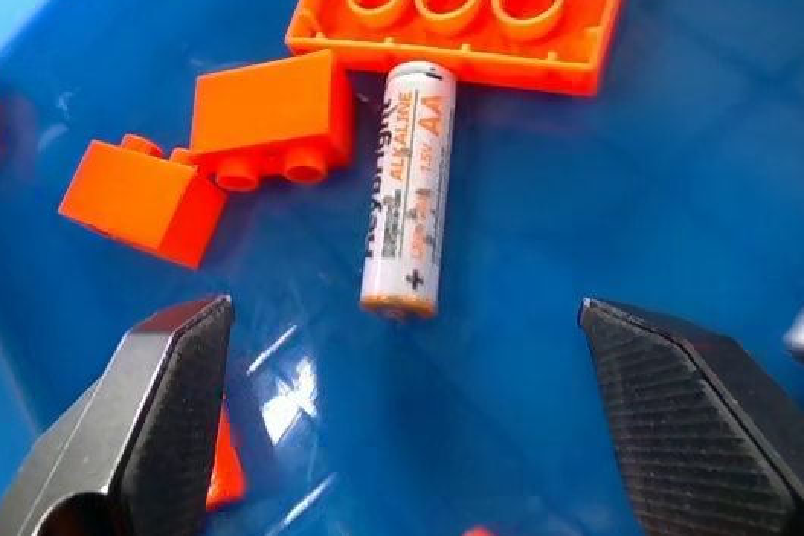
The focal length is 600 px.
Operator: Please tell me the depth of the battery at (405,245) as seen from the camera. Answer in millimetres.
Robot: The battery at (405,245) sits about 118 mm away.
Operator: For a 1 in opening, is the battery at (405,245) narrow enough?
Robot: yep
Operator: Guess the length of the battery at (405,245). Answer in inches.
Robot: 2.1 in end to end.
